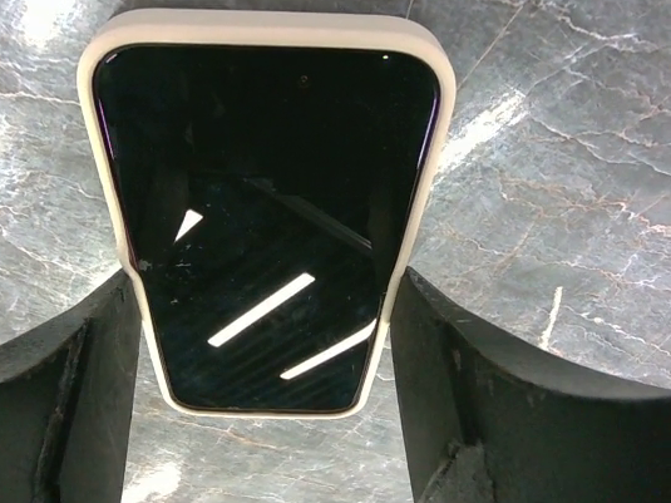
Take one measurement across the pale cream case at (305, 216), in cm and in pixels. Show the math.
Physical size ≈ 7.6 cm
Opposite edges: (110, 210), (419, 220)
Size in the image = sqrt((419 - 110)^2 + (220 - 210)^2) = 309 px
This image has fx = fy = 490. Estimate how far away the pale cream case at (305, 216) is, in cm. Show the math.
Depth = focal length * physical size / size in the image = 490 * 7.6 / 309 = 12.1 cm
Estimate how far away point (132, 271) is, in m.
0.133
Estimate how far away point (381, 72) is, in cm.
9.6
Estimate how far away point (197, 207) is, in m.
0.118
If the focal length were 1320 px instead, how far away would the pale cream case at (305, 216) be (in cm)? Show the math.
Depth = focal length * physical size / size in the image = 1320 * 7.6 / 309 = 32.5 cm
